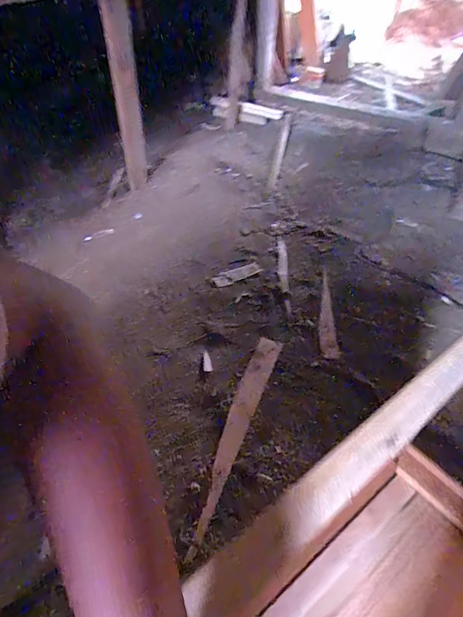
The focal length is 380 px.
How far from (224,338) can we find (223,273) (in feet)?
0.712

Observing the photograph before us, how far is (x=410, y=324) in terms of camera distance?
93.2 centimetres

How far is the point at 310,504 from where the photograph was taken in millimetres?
332

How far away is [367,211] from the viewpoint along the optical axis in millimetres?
1213

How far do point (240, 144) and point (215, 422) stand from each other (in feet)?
3.686

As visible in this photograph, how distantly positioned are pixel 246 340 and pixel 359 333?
0.275 meters

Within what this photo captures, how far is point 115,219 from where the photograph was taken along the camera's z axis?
3.835 ft

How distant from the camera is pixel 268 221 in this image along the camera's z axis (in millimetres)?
1196

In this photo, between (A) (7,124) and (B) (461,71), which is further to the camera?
(B) (461,71)

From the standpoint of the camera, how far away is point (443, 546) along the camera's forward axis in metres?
0.605

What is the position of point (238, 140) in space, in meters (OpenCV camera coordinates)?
(0.028, -0.662, 1.479)

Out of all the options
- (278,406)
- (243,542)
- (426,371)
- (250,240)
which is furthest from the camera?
(250,240)

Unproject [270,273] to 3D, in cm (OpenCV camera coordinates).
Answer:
(10.7, -9.7, 104.3)

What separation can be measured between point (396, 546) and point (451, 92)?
1.748 metres

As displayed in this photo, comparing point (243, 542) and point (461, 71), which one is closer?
point (243, 542)

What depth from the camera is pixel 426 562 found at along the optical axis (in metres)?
0.591

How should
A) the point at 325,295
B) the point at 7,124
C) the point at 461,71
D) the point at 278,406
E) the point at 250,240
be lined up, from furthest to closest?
the point at 461,71, the point at 250,240, the point at 325,295, the point at 278,406, the point at 7,124

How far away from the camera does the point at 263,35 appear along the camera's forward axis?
1486 mm

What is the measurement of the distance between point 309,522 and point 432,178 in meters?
1.326

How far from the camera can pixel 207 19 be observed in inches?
52.88

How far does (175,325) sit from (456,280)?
765 millimetres

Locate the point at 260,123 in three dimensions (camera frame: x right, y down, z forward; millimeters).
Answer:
(117, -758, 1538)

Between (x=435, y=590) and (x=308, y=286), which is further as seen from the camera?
(x=308, y=286)
